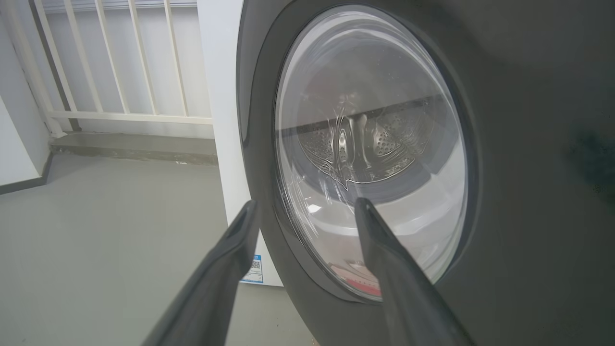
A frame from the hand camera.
> How much distance lies between point column 247, row 302 and point column 261, row 303, point to point? Measure in mm.
36 mm
> Say the depth of point column 261, row 303. Measure in mm.
587 mm
> depth from camera for point column 247, row 302
Measure in mm.
588 mm
